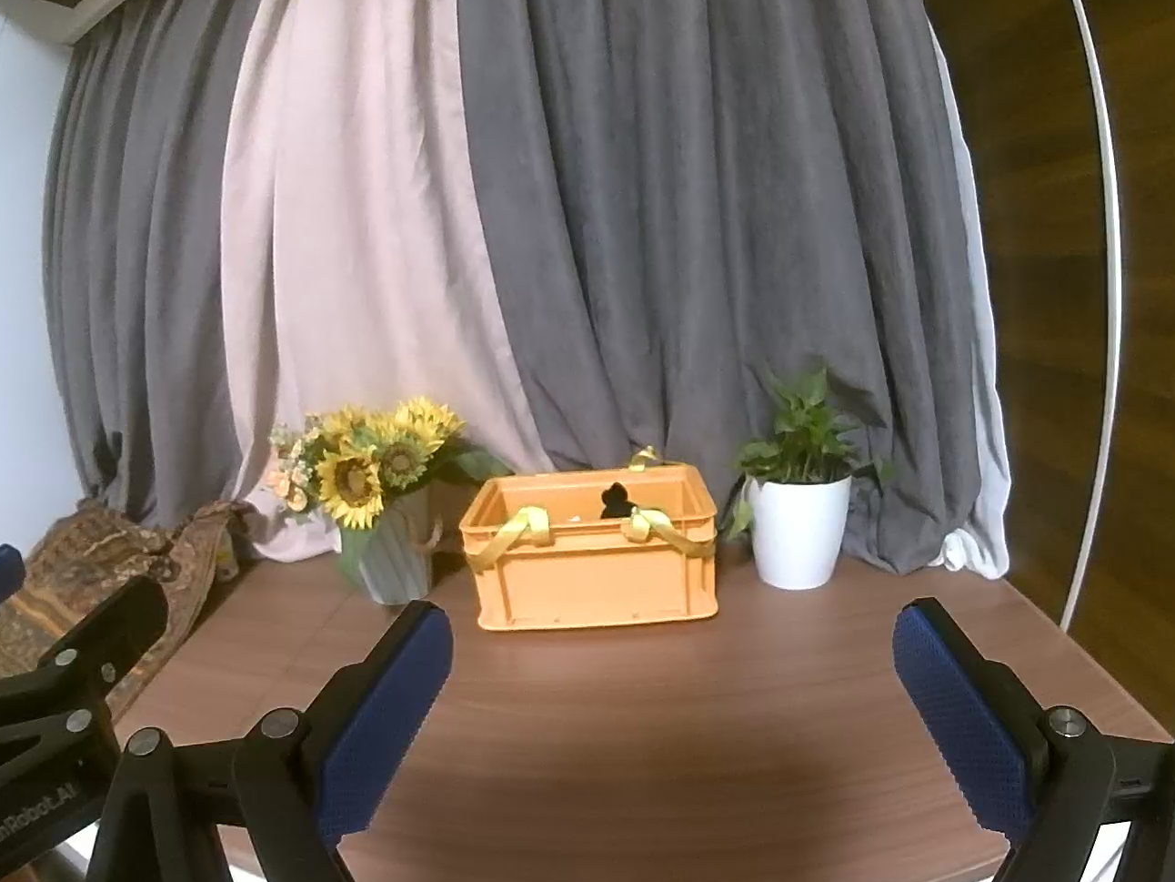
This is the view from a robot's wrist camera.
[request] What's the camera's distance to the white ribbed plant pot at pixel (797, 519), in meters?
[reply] 0.668 m.
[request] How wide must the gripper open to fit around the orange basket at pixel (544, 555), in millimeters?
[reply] 280 mm.
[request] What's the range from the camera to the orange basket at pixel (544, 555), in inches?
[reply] 23.9 in.
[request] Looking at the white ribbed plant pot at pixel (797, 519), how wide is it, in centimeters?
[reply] 11.8 cm.
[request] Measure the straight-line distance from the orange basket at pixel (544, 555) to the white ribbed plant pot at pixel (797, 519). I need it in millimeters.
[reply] 304 mm.
